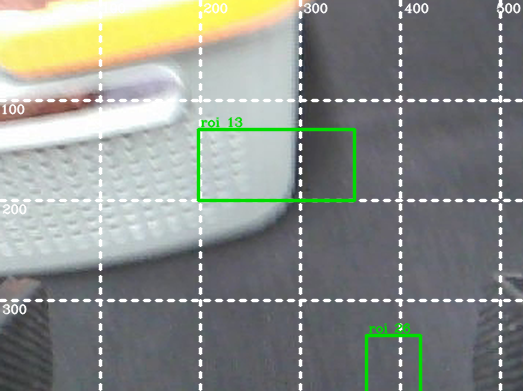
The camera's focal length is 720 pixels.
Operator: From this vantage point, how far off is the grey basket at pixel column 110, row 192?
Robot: Approximately 37.7 centimeters.
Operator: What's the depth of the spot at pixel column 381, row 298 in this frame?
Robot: Roughly 41.6 centimeters.
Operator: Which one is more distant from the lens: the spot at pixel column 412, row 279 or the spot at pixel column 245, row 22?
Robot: The more distant is the spot at pixel column 412, row 279.
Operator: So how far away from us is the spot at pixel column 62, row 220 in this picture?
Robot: The depth is 38.8 centimeters.
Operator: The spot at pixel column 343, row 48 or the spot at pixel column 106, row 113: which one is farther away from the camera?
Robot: The spot at pixel column 343, row 48.
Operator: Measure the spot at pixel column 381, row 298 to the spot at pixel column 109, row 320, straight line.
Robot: roughly 15.4 centimeters
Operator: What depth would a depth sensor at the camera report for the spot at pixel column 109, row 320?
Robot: Roughly 41.5 centimeters from the viewpoint.
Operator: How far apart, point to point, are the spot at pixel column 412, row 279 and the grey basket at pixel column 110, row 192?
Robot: Somewhere around 17.8 centimeters.
